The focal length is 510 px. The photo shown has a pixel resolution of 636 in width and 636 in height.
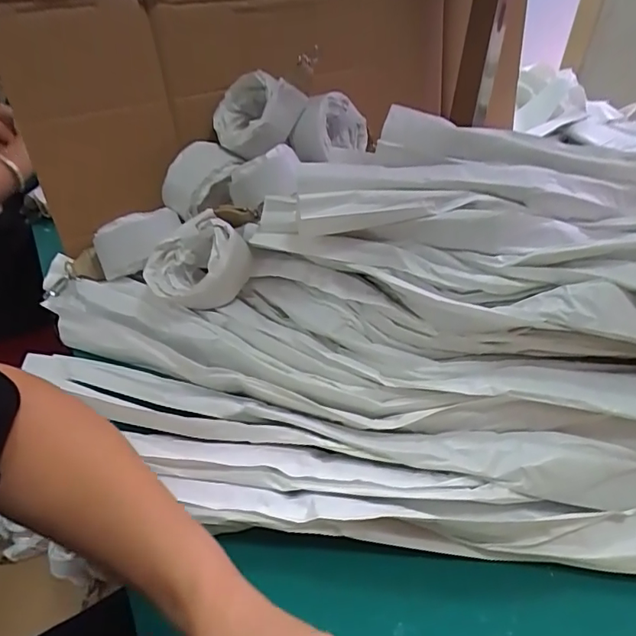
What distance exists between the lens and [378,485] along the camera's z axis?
1.345 feet

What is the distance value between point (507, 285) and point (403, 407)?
0.148 meters

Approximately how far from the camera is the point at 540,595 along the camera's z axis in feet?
1.232

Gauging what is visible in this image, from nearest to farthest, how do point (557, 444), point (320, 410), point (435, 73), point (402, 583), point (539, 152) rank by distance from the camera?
1. point (402, 583)
2. point (557, 444)
3. point (320, 410)
4. point (539, 152)
5. point (435, 73)

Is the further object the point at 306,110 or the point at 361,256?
the point at 306,110

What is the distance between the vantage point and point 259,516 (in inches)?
15.10

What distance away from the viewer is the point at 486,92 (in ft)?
2.341

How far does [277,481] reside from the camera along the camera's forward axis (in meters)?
0.414

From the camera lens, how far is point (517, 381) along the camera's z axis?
1.414 ft

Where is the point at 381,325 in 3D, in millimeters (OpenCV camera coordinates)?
(62, 7, 501)

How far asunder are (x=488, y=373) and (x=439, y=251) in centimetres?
12.7

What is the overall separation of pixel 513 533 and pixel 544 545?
0.078 feet

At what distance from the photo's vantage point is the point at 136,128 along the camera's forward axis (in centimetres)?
56.2

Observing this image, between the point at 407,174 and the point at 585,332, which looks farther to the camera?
the point at 407,174

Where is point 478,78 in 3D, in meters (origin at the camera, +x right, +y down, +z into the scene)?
(0.217, -0.323, 0.688)

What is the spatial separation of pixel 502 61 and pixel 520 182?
304 millimetres

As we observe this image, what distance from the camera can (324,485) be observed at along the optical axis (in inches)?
16.16

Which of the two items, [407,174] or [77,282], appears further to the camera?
[77,282]

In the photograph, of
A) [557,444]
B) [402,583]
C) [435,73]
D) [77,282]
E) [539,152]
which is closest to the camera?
[402,583]

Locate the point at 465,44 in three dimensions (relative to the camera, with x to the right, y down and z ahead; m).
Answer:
(0.193, -0.359, 0.672)

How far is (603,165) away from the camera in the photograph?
0.534 m

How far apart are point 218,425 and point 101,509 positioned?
0.164 metres

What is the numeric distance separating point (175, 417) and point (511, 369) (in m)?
0.298
